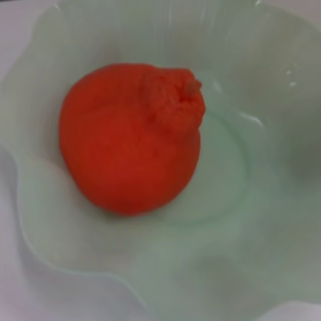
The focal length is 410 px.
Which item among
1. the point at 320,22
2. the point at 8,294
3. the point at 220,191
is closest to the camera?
the point at 8,294

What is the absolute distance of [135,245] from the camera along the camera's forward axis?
237 mm

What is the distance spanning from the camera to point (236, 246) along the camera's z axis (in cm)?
25.2

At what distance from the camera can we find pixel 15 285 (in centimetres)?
21.6

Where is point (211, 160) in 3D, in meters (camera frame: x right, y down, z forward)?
(0.035, 0.000, 0.279)

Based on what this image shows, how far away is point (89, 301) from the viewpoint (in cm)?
21.9

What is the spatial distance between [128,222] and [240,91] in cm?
13.1

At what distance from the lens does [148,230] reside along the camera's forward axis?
0.24 m

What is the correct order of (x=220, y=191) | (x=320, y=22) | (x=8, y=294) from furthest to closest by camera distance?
(x=320, y=22), (x=220, y=191), (x=8, y=294)

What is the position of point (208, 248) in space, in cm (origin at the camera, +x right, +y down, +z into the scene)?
(2.9, 5.3, 24.8)

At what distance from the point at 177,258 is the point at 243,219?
0.05 metres

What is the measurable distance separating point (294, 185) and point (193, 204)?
0.232 feet

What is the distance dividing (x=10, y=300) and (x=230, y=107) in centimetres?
19.4

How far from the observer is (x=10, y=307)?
0.689 ft

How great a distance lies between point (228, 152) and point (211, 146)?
0.01 meters

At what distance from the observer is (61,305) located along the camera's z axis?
216 millimetres

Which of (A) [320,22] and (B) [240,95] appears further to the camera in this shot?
(A) [320,22]

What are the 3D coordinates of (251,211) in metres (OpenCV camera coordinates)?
(0.059, 0.033, 0.267)

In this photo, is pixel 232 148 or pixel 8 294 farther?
pixel 232 148

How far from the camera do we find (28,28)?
0.30 metres

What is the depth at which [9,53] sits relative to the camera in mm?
286
